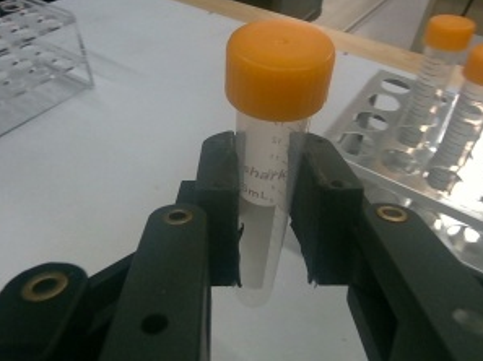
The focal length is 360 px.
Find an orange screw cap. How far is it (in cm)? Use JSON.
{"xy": [451, 28], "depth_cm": 16.7}
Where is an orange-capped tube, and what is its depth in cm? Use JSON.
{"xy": [280, 52], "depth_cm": 5.6}
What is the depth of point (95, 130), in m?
0.304
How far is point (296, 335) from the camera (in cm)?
18.8
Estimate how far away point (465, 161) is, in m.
0.179
